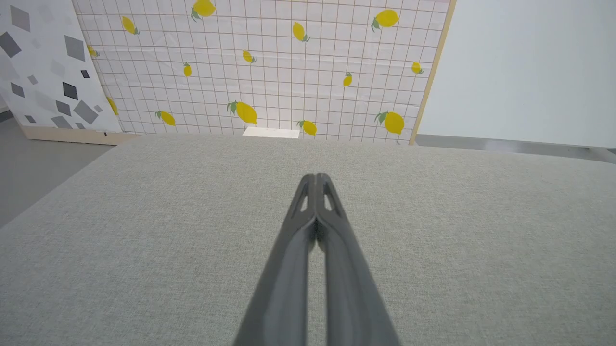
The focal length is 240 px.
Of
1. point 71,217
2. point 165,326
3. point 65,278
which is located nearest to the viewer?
point 165,326

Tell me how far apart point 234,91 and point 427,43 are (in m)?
0.697

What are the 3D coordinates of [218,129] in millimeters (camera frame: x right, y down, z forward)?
(-363, -151, 996)

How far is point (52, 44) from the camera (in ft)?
2.709

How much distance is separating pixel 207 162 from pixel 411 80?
0.765m

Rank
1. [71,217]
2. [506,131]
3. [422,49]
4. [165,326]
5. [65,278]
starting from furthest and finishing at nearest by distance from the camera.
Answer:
[506,131] → [422,49] → [71,217] → [65,278] → [165,326]

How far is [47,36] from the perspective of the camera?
81.1 centimetres

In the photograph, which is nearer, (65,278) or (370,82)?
(65,278)

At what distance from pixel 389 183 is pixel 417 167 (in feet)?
0.252

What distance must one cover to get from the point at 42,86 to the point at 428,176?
143.4 cm

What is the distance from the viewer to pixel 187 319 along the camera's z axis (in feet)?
0.597

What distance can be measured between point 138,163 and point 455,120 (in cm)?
123.0

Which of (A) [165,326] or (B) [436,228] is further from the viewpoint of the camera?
(B) [436,228]

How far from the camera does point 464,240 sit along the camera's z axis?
0.818 ft

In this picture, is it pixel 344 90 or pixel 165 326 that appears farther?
pixel 344 90

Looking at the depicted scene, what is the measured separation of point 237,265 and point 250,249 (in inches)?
0.78

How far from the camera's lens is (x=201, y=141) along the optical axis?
1.434 ft

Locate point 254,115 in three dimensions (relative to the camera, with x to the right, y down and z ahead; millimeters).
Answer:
(-203, -200, 949)

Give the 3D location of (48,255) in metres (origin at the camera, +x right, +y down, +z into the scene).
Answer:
(-0.260, 0.093, 0.226)

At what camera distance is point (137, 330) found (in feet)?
0.573

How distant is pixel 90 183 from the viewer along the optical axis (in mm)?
333

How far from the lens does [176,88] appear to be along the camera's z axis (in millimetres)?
907

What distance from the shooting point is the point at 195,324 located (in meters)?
0.180
